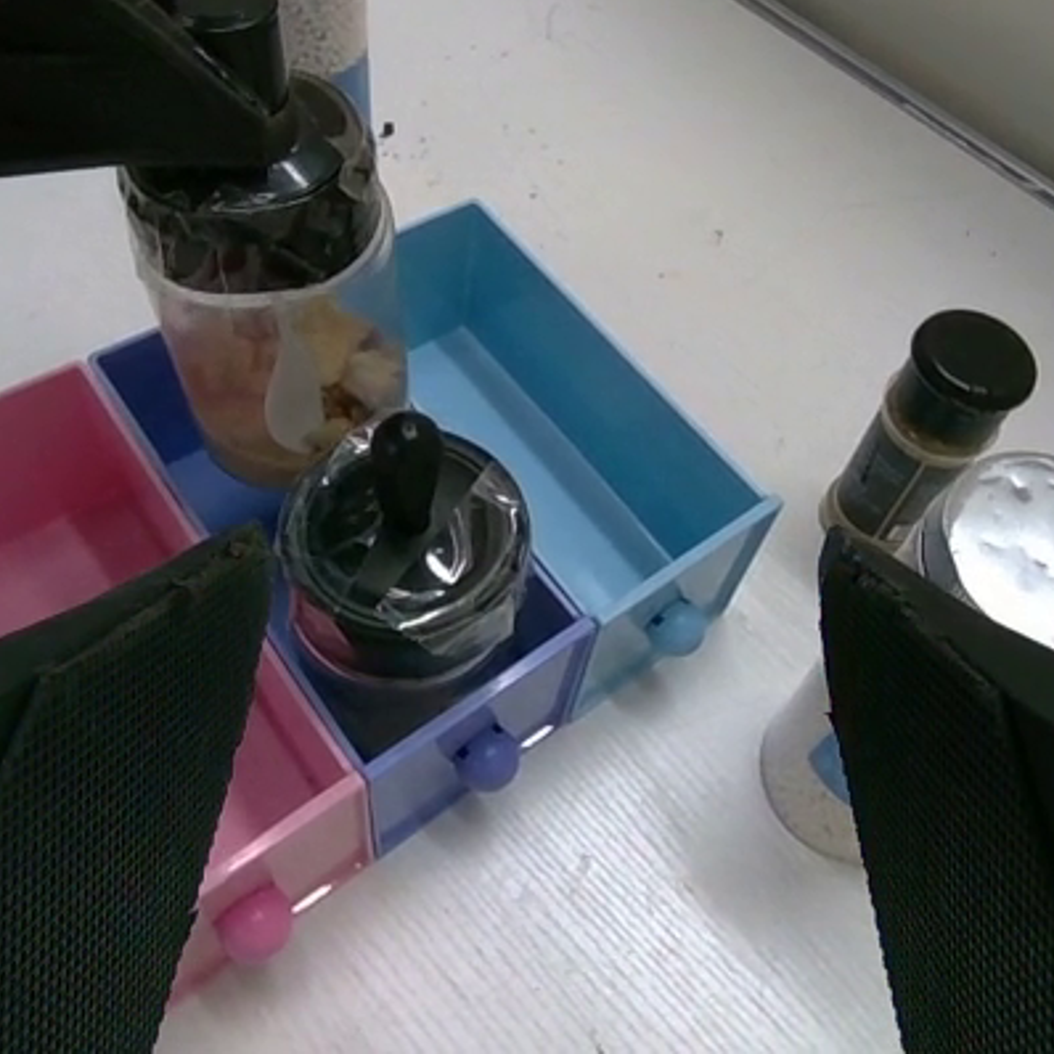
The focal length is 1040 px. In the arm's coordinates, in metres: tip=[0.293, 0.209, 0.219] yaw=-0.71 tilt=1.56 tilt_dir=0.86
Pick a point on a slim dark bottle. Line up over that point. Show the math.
Slim dark bottle: at (970, 366)
Spot straight below the gripper: (478, 918)
Gap right in the image ≈ 0.141 m
Gap up in the image ≈ 0.143 m
Image right, in the arm's axes = (cos(yaw), sin(yaw)) = (cos(-0.71), sin(-0.71)) = (0.758, -0.652)
Image up, in the arm's axes = (-sin(yaw), cos(yaw)) = (0.652, 0.758)
Move = gap right × image right + gap up × image up = 0.141 × (0.758, -0.652) + 0.143 × (0.652, 0.758) = (0.200, 0.016) m
Goal = tip + move = (0.293, 0.209) + (0.200, 0.016) = (0.493, 0.225) m
Distance to move = √(0.200² + 0.016²) = 0.201 m
Lined up before the move (within 0.02 m)? 0.201 ≥ 0.02, so no
